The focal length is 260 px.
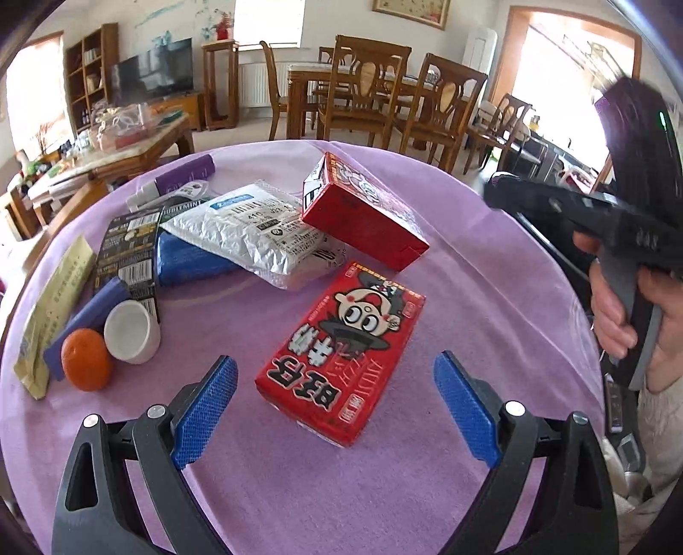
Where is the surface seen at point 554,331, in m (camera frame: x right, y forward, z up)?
(0.175, 0.154, -0.037)

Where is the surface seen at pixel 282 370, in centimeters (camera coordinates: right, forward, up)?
(-2.2, 10.4, -3.5)

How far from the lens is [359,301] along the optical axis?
128 millimetres

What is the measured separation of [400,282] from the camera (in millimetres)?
179

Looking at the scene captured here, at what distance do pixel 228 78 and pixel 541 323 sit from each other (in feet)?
11.538

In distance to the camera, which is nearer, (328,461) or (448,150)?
(328,461)

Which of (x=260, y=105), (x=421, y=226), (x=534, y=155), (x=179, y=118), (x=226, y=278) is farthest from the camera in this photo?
(x=260, y=105)

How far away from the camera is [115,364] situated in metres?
0.116

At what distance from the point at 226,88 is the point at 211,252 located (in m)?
3.399

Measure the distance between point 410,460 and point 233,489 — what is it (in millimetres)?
86

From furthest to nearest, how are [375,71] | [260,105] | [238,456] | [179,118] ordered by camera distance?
[260,105] → [179,118] → [375,71] → [238,456]

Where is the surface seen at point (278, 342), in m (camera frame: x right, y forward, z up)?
(-0.032, 0.144, -0.032)

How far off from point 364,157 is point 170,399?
1.020ft

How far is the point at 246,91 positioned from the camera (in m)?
2.514

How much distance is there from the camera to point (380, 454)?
0.107 metres

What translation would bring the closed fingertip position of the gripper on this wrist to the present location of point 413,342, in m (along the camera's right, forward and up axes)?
(0.047, 0.019, 0.001)

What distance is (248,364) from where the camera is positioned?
133mm

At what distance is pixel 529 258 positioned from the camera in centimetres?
20.2

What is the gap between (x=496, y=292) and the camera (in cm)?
18.1

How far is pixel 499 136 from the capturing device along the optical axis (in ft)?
7.155

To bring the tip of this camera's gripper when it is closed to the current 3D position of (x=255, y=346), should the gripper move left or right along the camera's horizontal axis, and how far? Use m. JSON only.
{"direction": "left", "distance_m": 0.044}

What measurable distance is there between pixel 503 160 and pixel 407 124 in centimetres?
153.3

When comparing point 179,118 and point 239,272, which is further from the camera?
point 179,118

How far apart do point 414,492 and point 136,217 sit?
28.0 cm

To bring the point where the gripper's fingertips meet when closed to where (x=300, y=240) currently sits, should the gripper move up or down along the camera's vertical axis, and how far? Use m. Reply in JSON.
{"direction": "up", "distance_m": 0.062}

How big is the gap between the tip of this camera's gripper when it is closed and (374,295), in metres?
0.036

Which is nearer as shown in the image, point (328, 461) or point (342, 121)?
point (328, 461)
